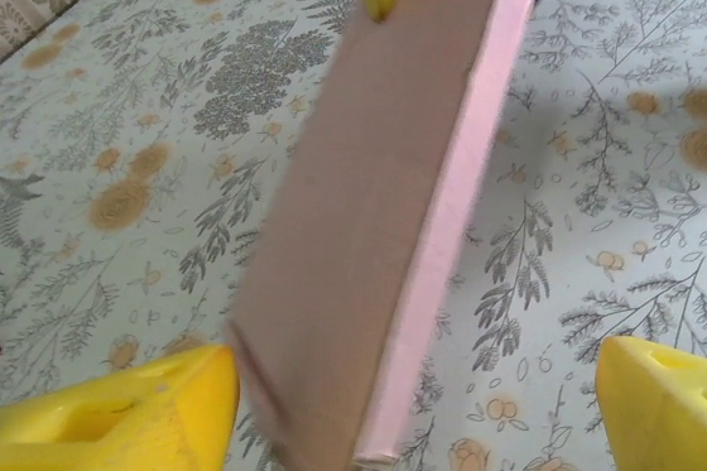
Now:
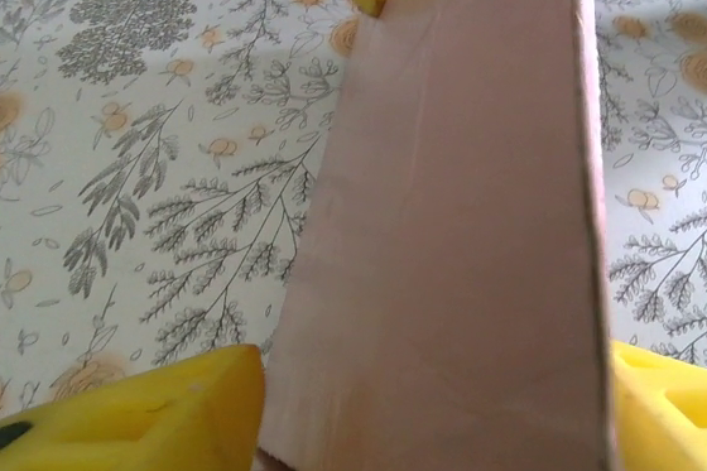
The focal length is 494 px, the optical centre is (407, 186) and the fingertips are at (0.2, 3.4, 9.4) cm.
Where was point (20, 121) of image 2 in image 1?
[166, 166]
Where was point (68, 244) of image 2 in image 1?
[184, 255]
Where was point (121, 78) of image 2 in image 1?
[232, 136]
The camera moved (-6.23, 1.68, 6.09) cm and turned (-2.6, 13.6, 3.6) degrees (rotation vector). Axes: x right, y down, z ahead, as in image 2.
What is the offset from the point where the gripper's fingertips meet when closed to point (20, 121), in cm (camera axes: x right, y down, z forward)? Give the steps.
In image 1: (166, 166)
Lens distortion: small
Without the rotation = (166, 166) rotated by (2.6, -13.6, -3.6) degrees = (-4, 160)
Disparity in y = 160 - 121 = 39 px
Pixels from centre = 160 - 186 = -26 px
Depth = (focal length * move down - pixels from centre * move ahead) / disparity = (494 * 1.68 - (-26) * 6.09) / 39 = (829.92 - (-158.34)) / 39 = 988.26 / 39 = 25.3 cm
Right of the camera ≈ -20.1 cm
Down from the camera ≈ -3.4 cm
Offset = (right, down, depth) - fingertips = (-20.1, -3.4, 25.3) - (0.2, 3.4, 9.4) = (-20.3, -6.8, 15.9) cm
Is that point where the fingertips would close? no
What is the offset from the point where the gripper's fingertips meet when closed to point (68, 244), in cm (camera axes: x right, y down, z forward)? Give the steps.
In image 1: (184, 255)
Lens distortion: small
Without the rotation = (184, 255) rotated by (2.6, -13.6, -3.6) degrees = (30, 261)
Disparity in x = 30 - 68 = -38 px
Pixels from centre = 30 - 407 = -377 px
Depth = (focal length * move right - pixels from centre * move ahead) / disparity = (494 * (-6.23) - (-377) * 6.09) / (-38) = (-3077.62 - (-2295.93)) / (-38) = -781.69 / (-38) = 20.6 cm
Right of the camera = (x - centre x) * depth / focal length = (68 - 407) * 20.6 / 494 = -14.1 cm
Down from the camera = (y - centre y) * depth / focal length = (244 - 186) * 20.6 / 494 = 2.4 cm
Offset = (right, down, depth) - fingertips = (-14.1, 2.4, 20.6) - (0.2, 3.4, 9.4) = (-14.3, -1.0, 11.2) cm
Is that point where the fingertips would close? no
